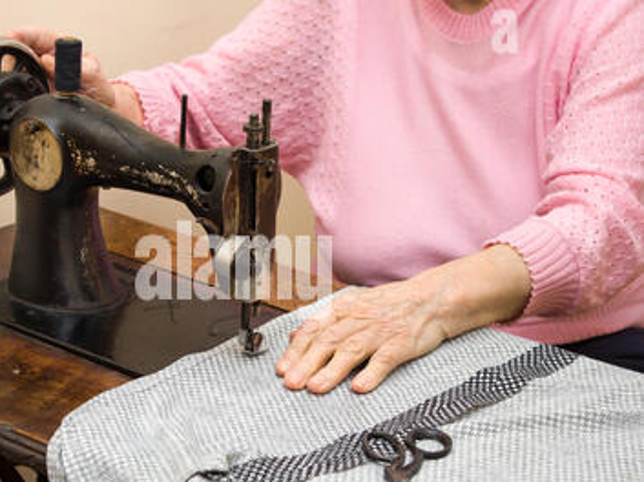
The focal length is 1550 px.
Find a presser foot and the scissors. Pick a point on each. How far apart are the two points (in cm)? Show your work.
Presser foot: at (249, 333), depth: about 120.8 cm
Scissors: at (407, 473), depth: about 107.2 cm
Gap in the image plane: about 14.3 cm
Depth gap = 120.8 - 107.2 = 13.6 cm
Total distance = sqrt(gap in the image plane^2 + depth gap^2) = sqrt(14.3^2 + 13.6^2) = 19.7 cm
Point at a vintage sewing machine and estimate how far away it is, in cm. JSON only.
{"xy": [66, 221], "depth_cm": 133.1}
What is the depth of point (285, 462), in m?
1.088
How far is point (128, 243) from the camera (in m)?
1.535
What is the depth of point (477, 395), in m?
1.168
